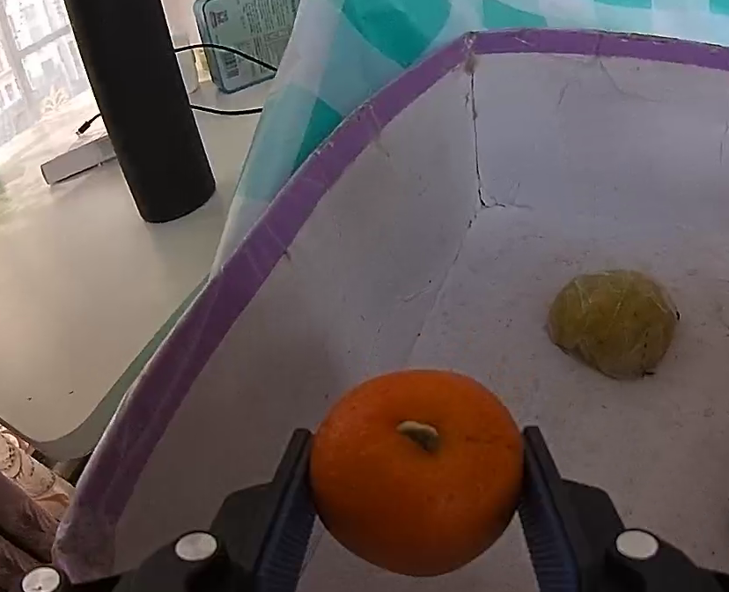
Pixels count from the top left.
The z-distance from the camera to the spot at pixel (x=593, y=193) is 31 cm.
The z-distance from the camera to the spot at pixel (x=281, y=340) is 17 cm.
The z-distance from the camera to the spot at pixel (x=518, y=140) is 31 cm.
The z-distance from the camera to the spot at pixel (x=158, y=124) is 35 cm.
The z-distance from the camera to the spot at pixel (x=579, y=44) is 26 cm.
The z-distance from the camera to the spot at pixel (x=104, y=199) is 45 cm.
